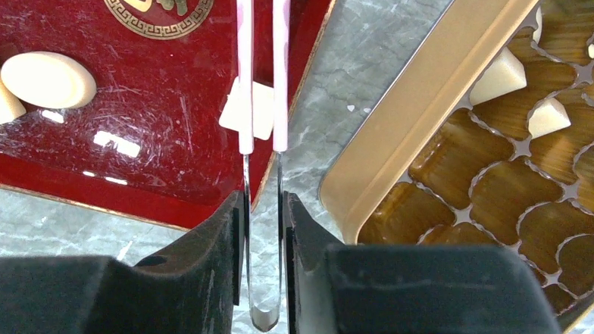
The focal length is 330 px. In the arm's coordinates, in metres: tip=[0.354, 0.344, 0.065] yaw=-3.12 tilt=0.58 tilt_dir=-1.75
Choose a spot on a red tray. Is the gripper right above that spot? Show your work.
Red tray: pixel (132, 155)
Spot straight below the gripper: (261, 174)
Gap right in the image: about -0.071 m
Gap up in the image: about 0.008 m
Image right, in the arm's axes = (cos(yaw), sin(yaw)) = (cos(-3.12), sin(-3.12)) = (-1.000, -0.022)
Image up, in the arm's axes = (-sin(yaw), cos(yaw)) = (0.022, -1.000)
Move = gap right * image right + gap up * image up = -0.071 * (-1.000, -0.022) + 0.008 * (0.022, -1.000) = (0.071, -0.006) m
Goal = tip + move = (0.354, 0.344) + (0.071, -0.006) = (0.425, 0.338) m
Length of the move = sqrt(0.071^2 + (-0.006)^2) = 0.071 m
Lined up (within 0.02 m)? 0.071 >= 0.02, so no
